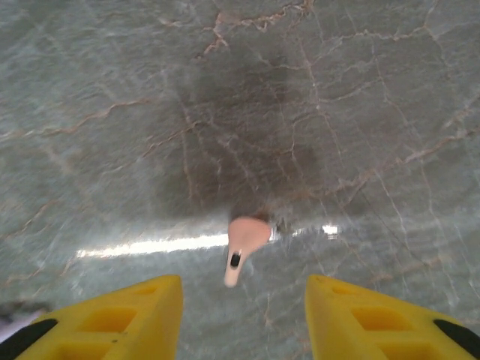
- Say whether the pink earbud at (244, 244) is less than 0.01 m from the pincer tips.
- Nope.
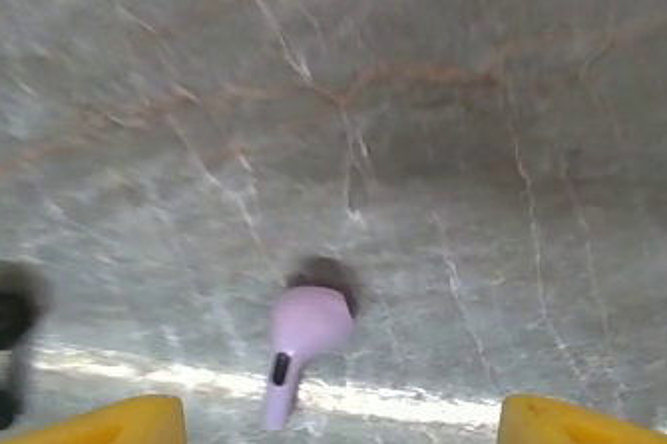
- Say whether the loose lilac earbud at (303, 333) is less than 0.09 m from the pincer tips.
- Yep.
